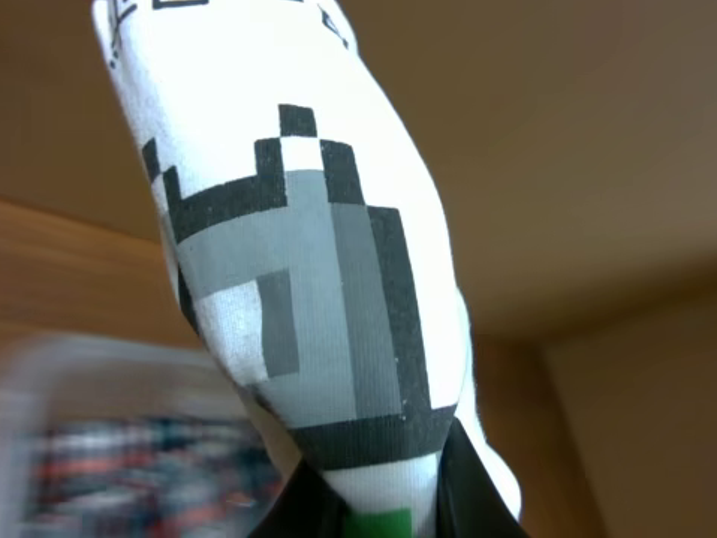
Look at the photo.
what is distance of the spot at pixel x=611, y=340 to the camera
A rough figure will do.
about 960 millimeters
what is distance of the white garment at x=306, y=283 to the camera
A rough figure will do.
about 69 millimeters
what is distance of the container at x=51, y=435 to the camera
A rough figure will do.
about 254 millimeters
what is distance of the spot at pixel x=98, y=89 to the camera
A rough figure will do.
about 315 millimeters
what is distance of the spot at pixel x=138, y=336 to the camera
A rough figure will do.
about 411 millimeters
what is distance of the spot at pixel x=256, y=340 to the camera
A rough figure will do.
about 68 millimeters
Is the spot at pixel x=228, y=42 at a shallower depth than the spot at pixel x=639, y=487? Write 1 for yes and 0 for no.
1
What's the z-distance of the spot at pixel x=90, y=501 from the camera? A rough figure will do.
about 238 millimeters
